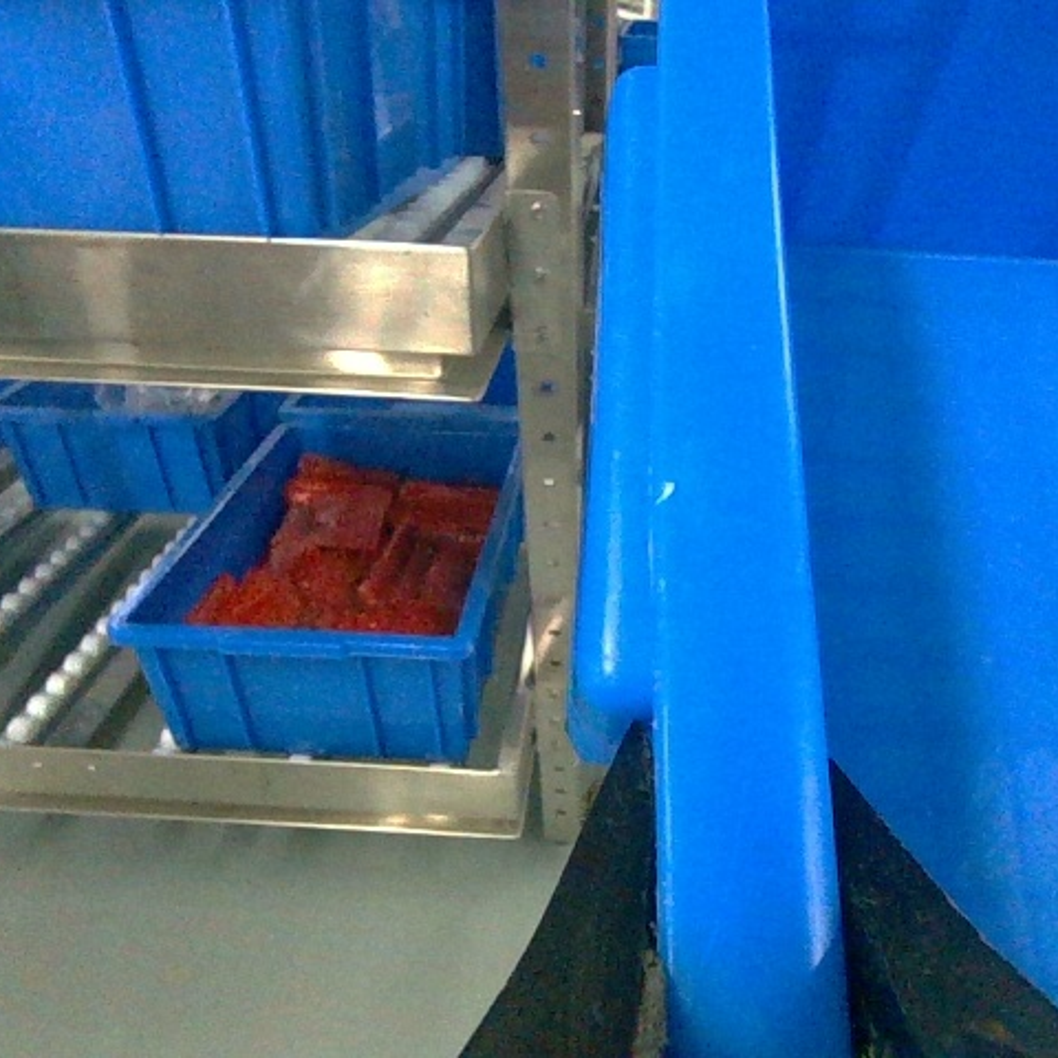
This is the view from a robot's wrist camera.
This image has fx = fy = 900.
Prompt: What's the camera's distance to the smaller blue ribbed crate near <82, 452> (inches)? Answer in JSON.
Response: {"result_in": 49.1}

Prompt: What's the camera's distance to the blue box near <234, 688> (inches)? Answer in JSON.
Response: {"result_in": 34.2}

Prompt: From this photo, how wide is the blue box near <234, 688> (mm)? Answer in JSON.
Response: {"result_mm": 365}

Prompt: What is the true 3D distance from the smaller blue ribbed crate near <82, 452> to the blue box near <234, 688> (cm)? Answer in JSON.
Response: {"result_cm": 59.9}

